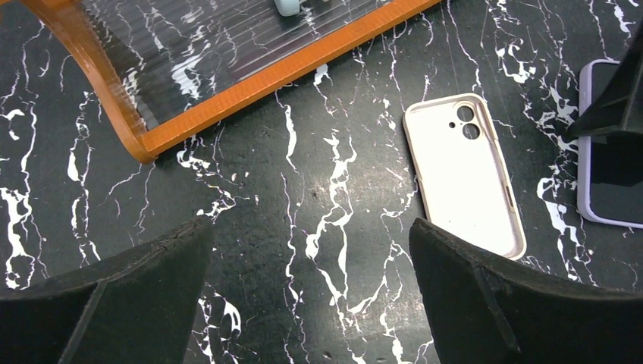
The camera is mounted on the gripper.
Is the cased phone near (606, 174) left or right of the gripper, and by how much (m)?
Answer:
0.256 m right
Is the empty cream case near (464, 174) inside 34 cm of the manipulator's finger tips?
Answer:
yes
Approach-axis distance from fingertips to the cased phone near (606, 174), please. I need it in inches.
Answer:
roughly 4.2 in
